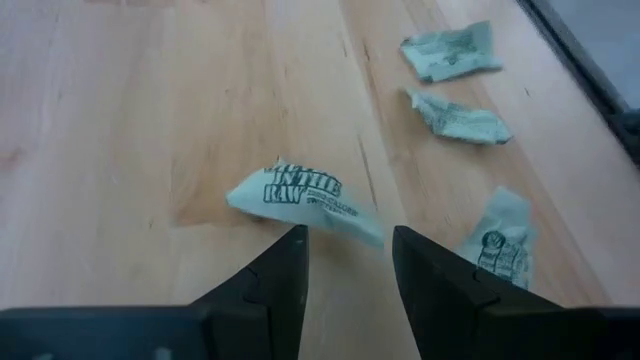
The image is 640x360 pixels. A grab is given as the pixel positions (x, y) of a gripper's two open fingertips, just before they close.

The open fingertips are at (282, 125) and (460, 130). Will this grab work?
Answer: No

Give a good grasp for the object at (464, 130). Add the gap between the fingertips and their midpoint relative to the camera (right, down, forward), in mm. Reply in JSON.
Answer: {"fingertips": [[379, 89], [524, 152]], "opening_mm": 77, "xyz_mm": [63, -31, 158]}

